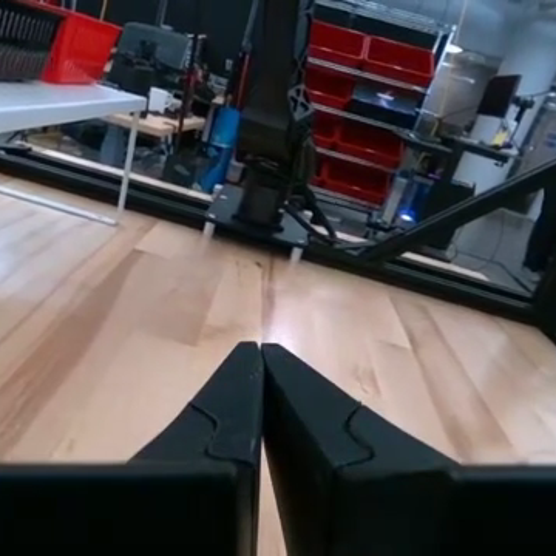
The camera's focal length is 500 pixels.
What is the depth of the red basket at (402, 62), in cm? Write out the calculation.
Physical size ≈ 48.0 cm
Opposite edges: (367, 53), (432, 71)
Size in the image = √((432 − 367)² + (71 − 53)²) = 67 px
Distance from the camera = focal length × physical size ÷ size in the image = 500 × 48.0 ÷ 67 = 358.2 cm
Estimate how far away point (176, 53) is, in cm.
234.8
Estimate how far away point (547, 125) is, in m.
4.07
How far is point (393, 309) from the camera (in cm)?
52.5
